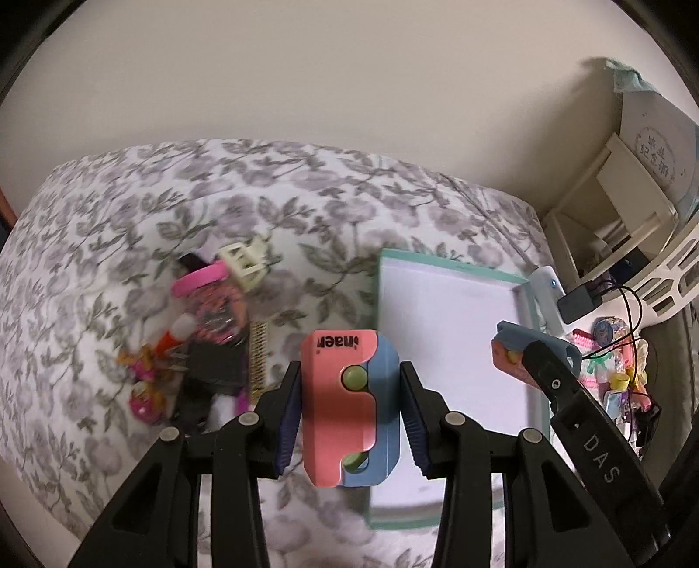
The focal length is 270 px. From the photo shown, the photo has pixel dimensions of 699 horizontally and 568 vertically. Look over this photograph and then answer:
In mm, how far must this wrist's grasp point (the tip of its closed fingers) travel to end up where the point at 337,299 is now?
163

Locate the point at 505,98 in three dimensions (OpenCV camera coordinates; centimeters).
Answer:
(26.6, -34.2, 29.8)

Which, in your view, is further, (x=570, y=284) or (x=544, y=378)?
(x=570, y=284)

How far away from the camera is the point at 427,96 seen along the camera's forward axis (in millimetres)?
327

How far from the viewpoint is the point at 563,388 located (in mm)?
90

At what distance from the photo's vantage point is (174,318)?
247 millimetres

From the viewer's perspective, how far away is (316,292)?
11.39 inches

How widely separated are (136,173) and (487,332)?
61.4 centimetres

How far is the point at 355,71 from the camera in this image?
301mm

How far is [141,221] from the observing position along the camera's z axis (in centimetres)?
28.9

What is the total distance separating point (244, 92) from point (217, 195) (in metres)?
0.202

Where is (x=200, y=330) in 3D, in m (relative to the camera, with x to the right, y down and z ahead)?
(-0.140, 0.028, 0.226)

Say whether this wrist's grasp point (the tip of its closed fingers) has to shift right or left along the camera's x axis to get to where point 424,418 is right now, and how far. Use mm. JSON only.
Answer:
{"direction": "right", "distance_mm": 24}

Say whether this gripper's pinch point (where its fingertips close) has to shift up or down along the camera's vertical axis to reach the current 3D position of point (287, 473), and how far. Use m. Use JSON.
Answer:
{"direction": "down", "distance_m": 0.124}

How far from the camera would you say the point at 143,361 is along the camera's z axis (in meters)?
0.200

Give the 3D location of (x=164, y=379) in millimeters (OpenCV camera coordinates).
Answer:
(-187, 81, 218)

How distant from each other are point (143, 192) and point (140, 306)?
0.690 feet

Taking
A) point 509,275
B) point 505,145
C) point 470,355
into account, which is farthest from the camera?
point 505,145

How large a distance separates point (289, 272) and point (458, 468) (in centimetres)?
26.7

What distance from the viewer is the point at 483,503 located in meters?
0.042

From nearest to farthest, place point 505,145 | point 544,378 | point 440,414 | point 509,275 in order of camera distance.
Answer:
1. point 440,414
2. point 544,378
3. point 509,275
4. point 505,145

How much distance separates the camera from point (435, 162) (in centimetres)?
43.3

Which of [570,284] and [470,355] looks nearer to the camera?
[470,355]

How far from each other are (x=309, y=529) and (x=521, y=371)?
229 millimetres

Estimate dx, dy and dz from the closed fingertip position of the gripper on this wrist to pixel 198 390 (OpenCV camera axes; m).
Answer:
(-0.132, 0.044, 0.069)

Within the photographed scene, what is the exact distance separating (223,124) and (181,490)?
525mm

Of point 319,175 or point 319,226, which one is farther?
point 319,175
